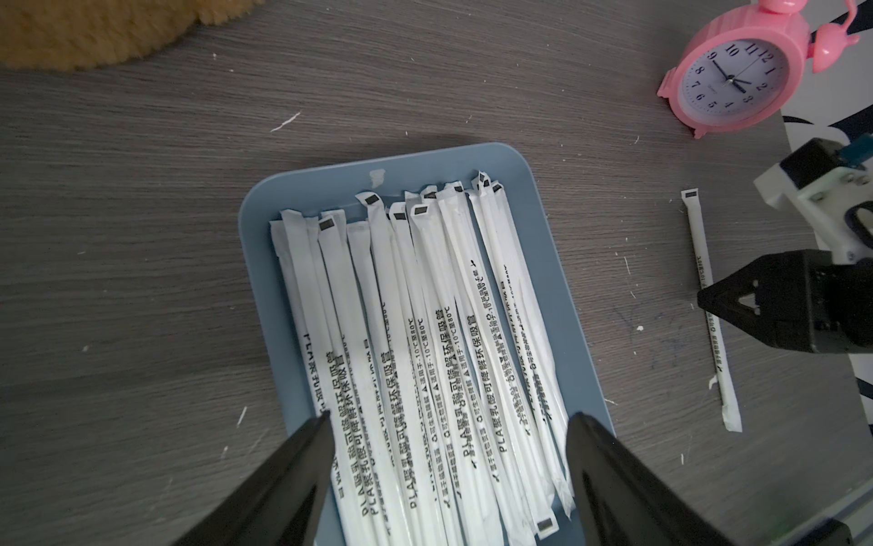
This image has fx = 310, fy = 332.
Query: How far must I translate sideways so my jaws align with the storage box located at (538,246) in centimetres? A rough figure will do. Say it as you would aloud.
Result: Right: seven centimetres
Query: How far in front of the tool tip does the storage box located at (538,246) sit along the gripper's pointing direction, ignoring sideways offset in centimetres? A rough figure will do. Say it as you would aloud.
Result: Fifteen centimetres
